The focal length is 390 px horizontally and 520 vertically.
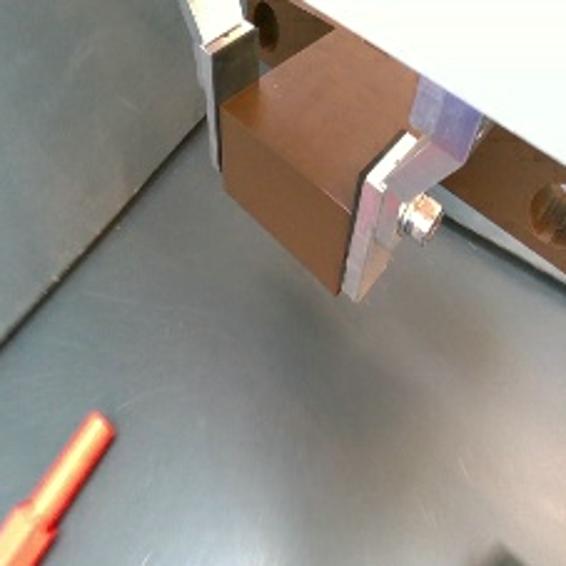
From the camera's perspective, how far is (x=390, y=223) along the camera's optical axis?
11.2 cm

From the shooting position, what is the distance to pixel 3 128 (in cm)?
23.9

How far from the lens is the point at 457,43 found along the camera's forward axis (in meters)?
0.067

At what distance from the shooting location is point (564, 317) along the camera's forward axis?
0.823ft

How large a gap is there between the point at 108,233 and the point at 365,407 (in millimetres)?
203

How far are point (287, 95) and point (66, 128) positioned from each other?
0.622 ft

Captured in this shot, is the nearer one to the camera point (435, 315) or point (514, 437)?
point (514, 437)

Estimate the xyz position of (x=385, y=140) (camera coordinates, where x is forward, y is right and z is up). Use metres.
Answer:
(0.139, 0.036, 0.037)

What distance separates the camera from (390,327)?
0.249 m

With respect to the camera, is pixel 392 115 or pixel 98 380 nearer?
pixel 392 115

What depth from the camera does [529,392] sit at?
230 millimetres

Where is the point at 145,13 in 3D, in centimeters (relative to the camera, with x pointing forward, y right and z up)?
(29.8, -10.7, 15.7)

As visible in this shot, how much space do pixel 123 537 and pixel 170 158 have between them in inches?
8.41

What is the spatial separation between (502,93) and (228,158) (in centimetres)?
10.6

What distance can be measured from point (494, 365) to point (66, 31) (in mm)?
324

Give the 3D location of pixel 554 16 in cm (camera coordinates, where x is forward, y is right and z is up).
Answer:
(5.7, 3.9, 2.9)

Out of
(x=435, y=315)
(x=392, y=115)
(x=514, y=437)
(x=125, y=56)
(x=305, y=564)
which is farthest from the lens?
(x=125, y=56)

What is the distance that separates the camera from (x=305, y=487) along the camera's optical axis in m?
0.208

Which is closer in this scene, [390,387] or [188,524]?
[188,524]

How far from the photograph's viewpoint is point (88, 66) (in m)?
0.271

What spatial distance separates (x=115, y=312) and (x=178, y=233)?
2.43 inches

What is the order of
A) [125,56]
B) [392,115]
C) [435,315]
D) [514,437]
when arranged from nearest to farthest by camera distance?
1. [392,115]
2. [514,437]
3. [435,315]
4. [125,56]

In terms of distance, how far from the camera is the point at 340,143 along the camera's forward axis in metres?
0.137
